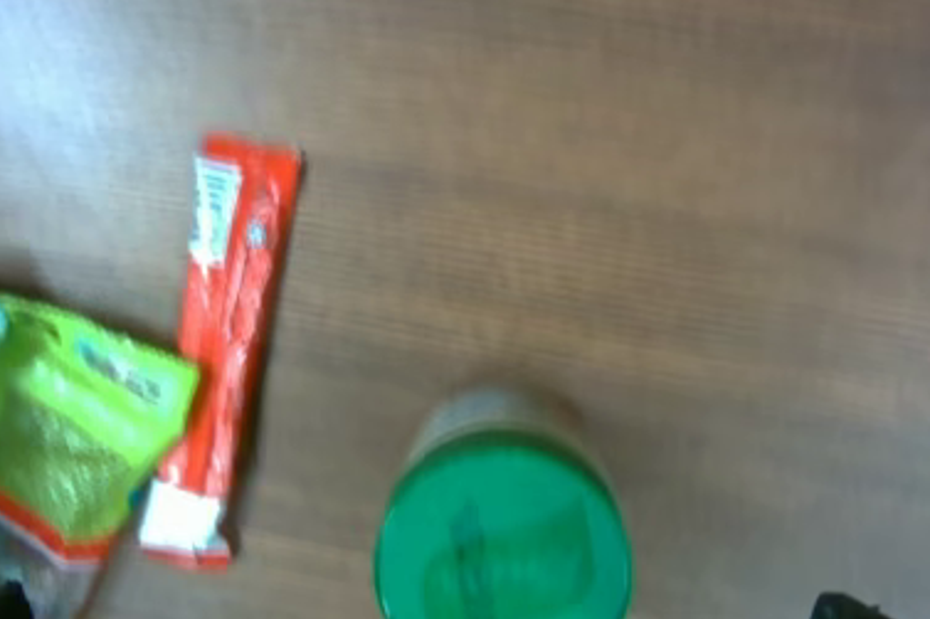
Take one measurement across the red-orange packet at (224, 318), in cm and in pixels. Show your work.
True size ≈ 15.7 cm
Endpoints: (188, 568), (251, 143)
Size in pixels = sqrt((251 - 188)^2 + (568 - 143)^2) = 430 px
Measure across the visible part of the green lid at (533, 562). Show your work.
True size ≈ 6.3 cm
Endpoints: (376, 562), (630, 562)
Size in pixels = 630 - 376 = 254 px
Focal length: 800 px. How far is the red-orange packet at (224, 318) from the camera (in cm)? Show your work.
Distance = focal length * true size / size in pixels = 800 * 15.7 / 430 = 29.2 cm
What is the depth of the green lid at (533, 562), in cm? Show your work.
Distance = focal length * true size / size in pixels = 800 * 6.3 / 254 = 19.8 cm
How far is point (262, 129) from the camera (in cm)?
27.8
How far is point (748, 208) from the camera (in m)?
0.26
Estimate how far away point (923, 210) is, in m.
0.26
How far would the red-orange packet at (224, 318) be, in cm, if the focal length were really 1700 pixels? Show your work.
Distance = focal length * true size / size in pixels = 1700 * 15.7 / 430 = 62.1 cm
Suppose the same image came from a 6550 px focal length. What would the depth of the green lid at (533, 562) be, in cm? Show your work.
Distance = focal length * true size / size in pixels = 6550 * 6.3 / 254 = 162.5 cm
